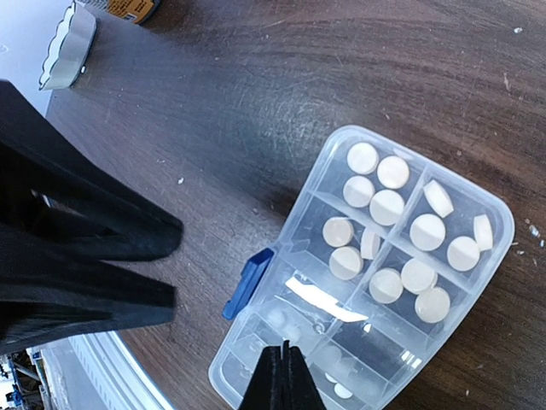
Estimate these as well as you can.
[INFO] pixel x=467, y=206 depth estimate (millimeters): 80
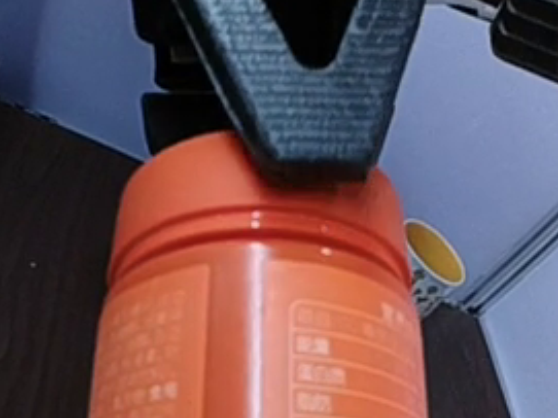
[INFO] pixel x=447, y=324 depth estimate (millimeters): 883
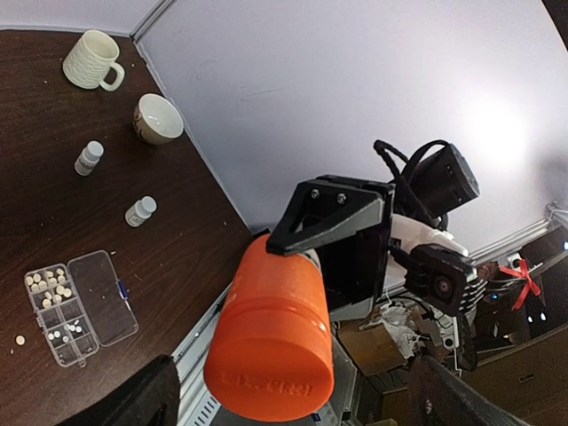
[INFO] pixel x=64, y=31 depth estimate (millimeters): 448
